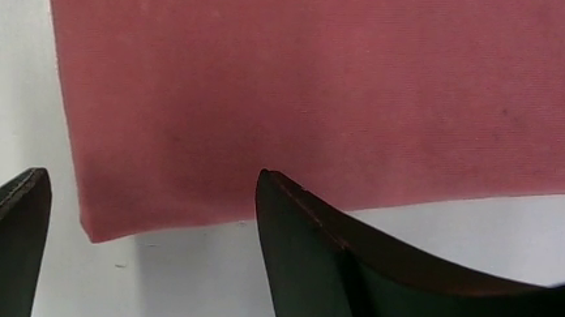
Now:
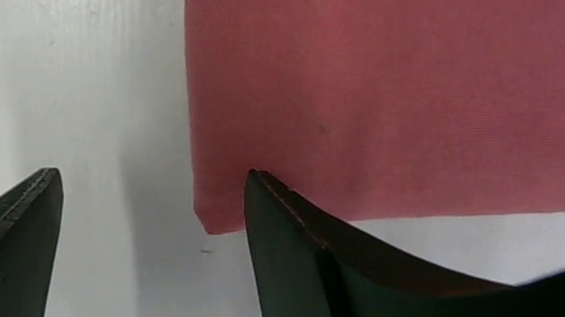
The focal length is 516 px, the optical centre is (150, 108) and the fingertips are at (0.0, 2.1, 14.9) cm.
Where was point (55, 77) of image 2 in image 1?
out of view
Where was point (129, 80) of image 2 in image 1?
[35, 108]
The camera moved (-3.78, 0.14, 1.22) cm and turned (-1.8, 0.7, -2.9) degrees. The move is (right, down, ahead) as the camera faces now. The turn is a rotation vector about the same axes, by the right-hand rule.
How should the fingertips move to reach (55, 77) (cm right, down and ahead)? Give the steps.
In image 1: out of view, so can't triangulate
Estimated depth ≈ 18.5 cm
Right of the camera = (x - centre x) × depth / focal length = (55 - 150) × 18.5 / 516 = -3.4 cm
Down from the camera = (y - centre y) × depth / focal length = (77 - 108) × 18.5 / 516 = -1.1 cm
From the fingertips = (right, down, depth) - fingertips = (-3.4, -1.1, 18.5) - (0.0, 2.1, 14.9) = (-3.4, -3.2, 3.6) cm
Is that point where the fingertips would close? no
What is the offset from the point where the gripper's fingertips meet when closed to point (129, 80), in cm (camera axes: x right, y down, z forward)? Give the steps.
In image 1: (35, 108)
Lens distortion: small
Without the rotation = (35, 108) rotated by (1.8, -0.7, 2.9) degrees = (29, 86)
Parallax in x = 29 - 129 = -100 px
Pixels from centre = 29 - 150 = -121 px
Depth = (focal length × move right - pixels from centre × move ahead) / parallax = (516 × (-3.78) - (-121) × 1.22) / (-100) = (-1950.48 - (-147.62)) / (-100) = -1802.86 / (-100) = 18.0 cm
Right of the camera = (x - centre x) × depth / focal length = (129 - 150) × 18.0 / 516 = -0.7 cm
Down from the camera = (y - centre y) × depth / focal length = (80 - 108) × 18.0 / 516 = -1.0 cm
From the fingertips = (right, down, depth) - fingertips = (-0.7, -1.0, 18.0) - (0.0, 2.1, 14.9) = (-0.7, -3.1, 3.1) cm
Is that point where the fingertips would close? no
